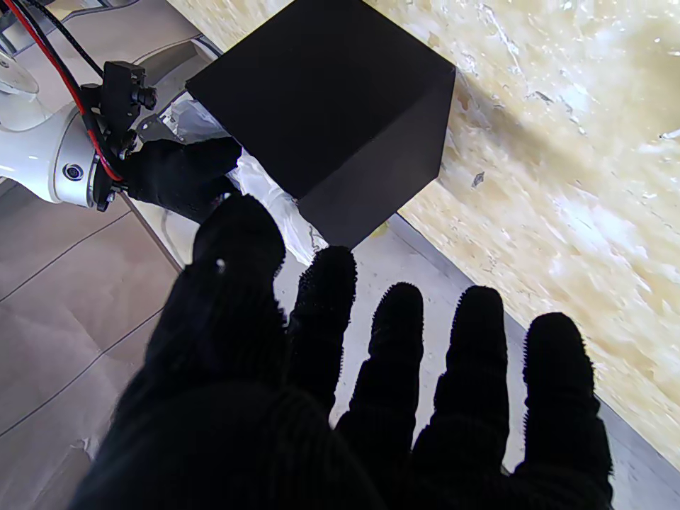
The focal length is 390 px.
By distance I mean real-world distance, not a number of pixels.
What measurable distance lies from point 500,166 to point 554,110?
8.3cm

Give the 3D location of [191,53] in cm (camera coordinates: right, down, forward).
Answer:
(-32.4, -43.9, 85.1)

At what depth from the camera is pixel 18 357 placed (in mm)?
599

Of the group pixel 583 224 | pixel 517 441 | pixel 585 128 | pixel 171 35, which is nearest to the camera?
pixel 585 128

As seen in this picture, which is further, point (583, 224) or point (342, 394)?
point (342, 394)

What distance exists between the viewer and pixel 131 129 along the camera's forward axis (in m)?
0.300

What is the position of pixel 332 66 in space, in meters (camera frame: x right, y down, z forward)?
(-0.005, -0.137, 0.285)

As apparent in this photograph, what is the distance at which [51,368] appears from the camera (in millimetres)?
583

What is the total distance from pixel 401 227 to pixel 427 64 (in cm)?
36.9

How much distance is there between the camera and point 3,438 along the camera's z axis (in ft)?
1.763

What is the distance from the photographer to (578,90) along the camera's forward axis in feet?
0.677

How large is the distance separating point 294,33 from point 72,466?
0.594 m

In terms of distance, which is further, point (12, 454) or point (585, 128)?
point (12, 454)

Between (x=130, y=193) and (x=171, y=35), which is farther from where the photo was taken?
(x=171, y=35)

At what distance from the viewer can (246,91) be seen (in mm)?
289

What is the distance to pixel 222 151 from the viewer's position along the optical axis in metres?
0.293

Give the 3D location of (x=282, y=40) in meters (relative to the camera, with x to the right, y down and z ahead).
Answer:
(-0.044, -0.165, 0.300)

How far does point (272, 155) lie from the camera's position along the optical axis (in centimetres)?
26.9

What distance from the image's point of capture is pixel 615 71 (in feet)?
0.602

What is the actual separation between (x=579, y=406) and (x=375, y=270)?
20.04 inches

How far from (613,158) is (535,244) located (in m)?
0.138

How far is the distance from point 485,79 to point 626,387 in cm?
35.3

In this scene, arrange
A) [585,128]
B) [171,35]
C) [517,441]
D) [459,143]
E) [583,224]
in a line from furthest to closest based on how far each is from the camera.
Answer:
[171,35]
[517,441]
[459,143]
[583,224]
[585,128]
